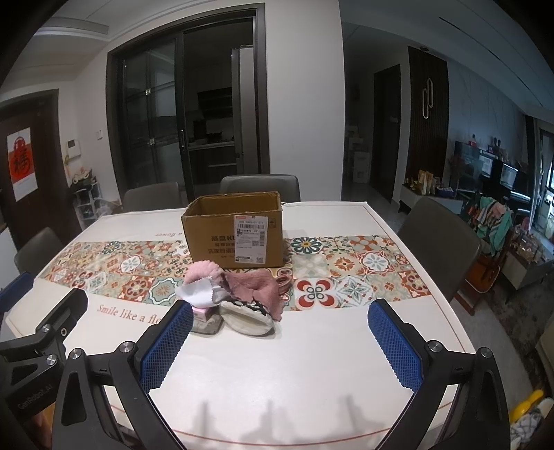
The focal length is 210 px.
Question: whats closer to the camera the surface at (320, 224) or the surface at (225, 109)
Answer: the surface at (320, 224)

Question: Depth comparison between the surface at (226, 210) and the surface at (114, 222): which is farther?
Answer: the surface at (114, 222)

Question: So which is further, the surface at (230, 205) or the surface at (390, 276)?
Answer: the surface at (230, 205)

